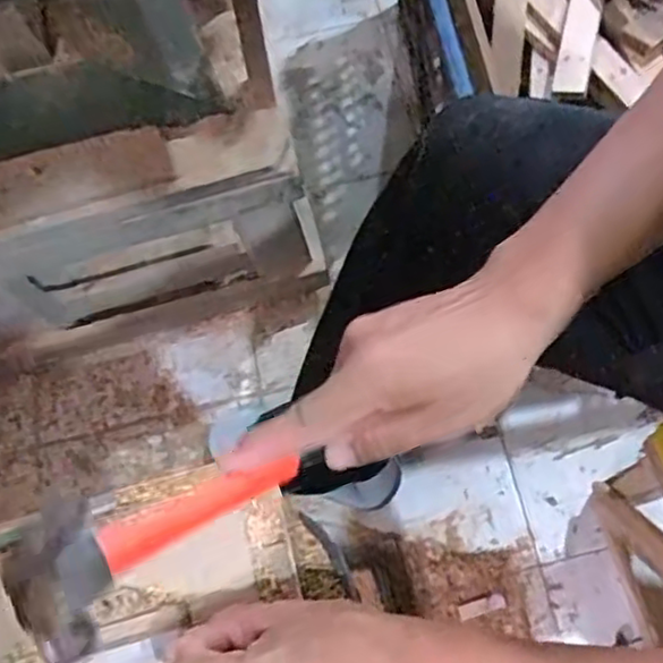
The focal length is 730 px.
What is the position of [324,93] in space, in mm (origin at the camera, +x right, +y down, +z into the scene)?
(-7, -381, 1178)

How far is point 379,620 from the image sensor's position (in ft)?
1.237

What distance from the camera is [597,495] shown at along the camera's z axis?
800mm

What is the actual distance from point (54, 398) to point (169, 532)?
0.772 meters

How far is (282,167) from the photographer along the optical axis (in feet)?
2.439

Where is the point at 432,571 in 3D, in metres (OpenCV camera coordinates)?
(0.124, 0.291, 0.882)

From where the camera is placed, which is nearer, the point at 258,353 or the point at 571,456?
the point at 571,456

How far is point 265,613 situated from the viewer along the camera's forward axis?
402mm

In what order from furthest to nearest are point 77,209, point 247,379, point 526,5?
point 247,379
point 526,5
point 77,209

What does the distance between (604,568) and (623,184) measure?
2.103 ft

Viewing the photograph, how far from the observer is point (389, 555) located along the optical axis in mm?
889

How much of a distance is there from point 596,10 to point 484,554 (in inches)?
25.97

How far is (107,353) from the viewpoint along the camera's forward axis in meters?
1.053

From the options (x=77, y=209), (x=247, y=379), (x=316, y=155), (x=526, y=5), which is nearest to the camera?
(x=77, y=209)

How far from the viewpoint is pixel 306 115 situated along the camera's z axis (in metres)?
1.162

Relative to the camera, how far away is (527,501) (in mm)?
902

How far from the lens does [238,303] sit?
1005mm

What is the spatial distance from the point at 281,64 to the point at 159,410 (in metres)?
0.595

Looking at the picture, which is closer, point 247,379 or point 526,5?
point 526,5

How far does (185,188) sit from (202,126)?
6.8 centimetres

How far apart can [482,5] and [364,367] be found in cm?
65.7

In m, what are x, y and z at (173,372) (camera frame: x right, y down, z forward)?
(-0.209, 0.055, 1.028)

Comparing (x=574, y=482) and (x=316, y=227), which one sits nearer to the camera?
(x=574, y=482)
